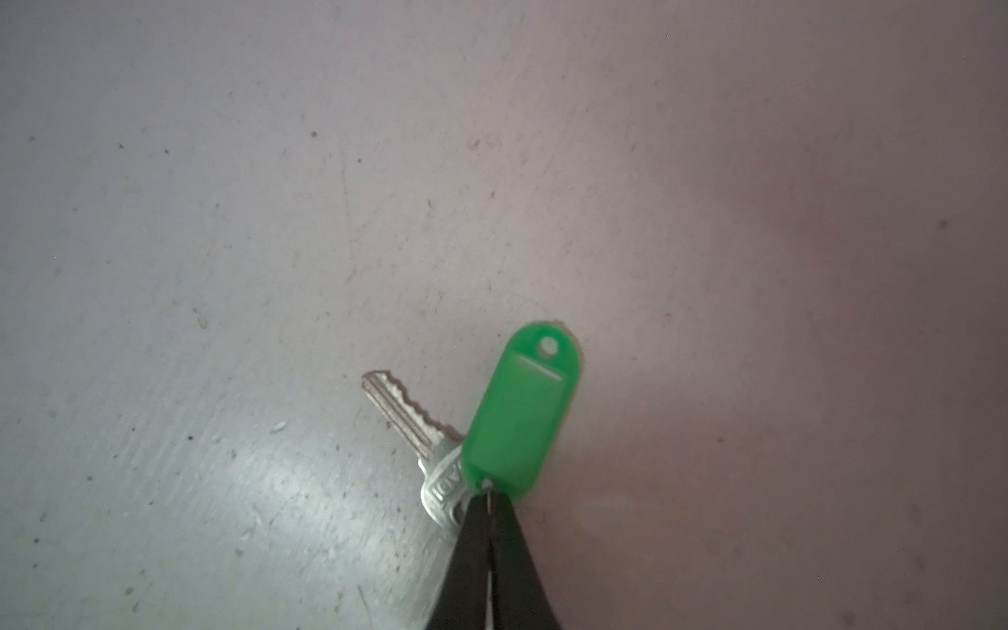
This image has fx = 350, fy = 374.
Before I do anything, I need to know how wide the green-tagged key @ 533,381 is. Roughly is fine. 0.02 m.
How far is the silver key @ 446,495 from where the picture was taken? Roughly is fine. 0.10 m.
